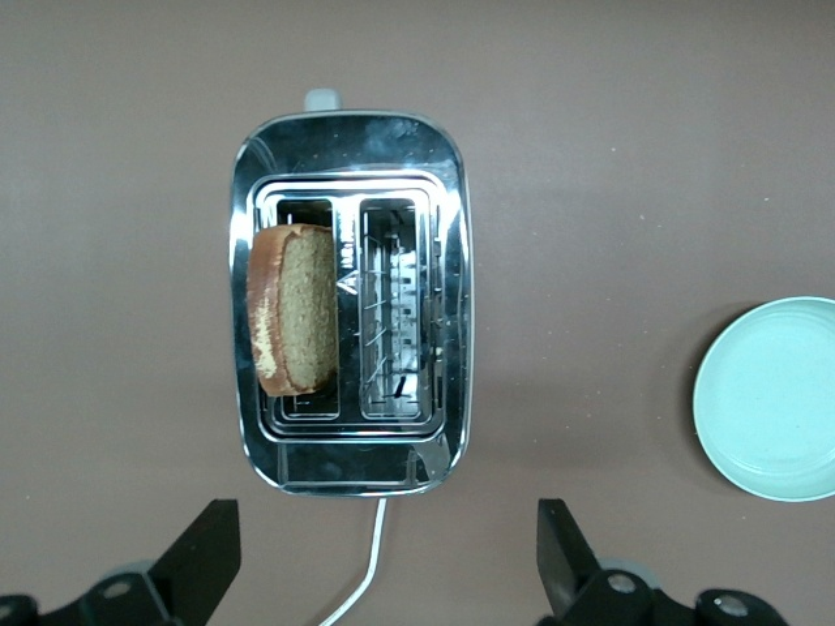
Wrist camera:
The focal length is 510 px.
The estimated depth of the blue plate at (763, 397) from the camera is 19.5 in.
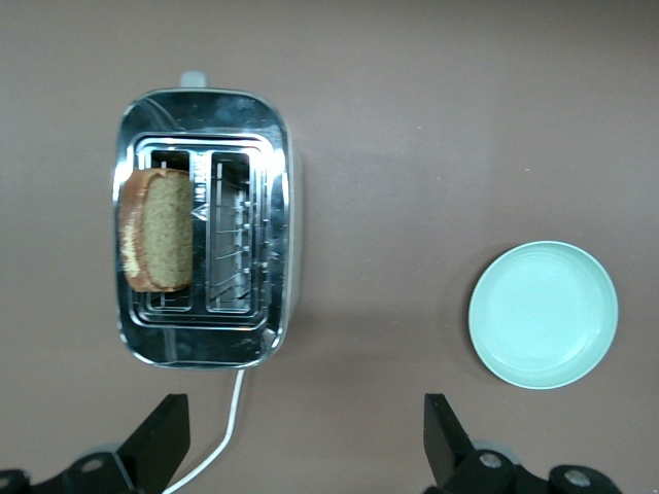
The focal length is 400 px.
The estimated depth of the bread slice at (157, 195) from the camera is 12.6 in.
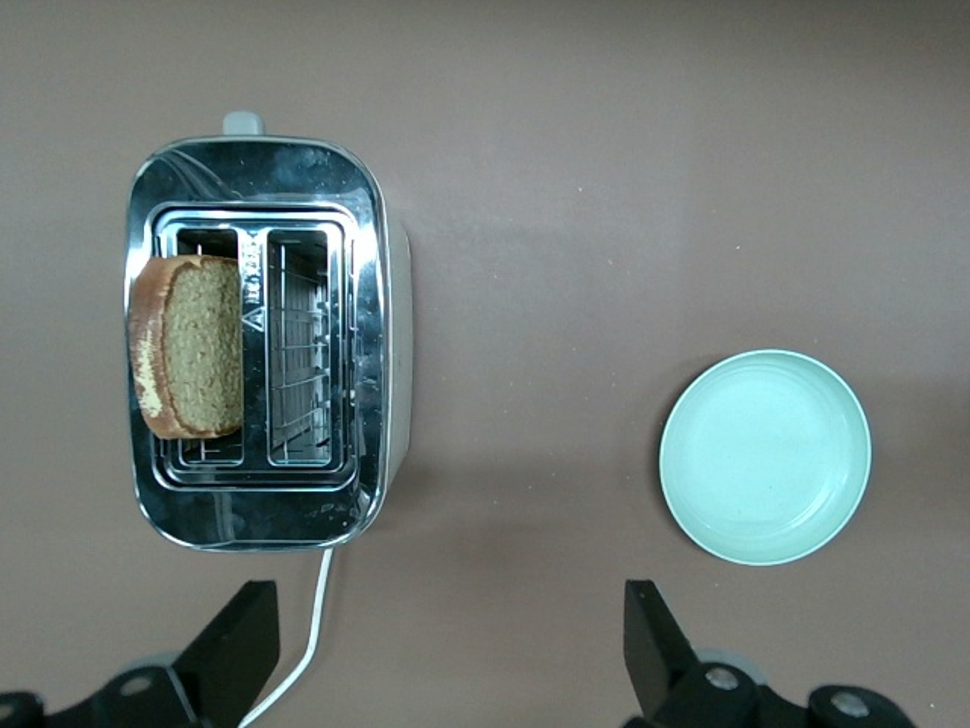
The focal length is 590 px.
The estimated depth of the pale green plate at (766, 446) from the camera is 21.6 in.
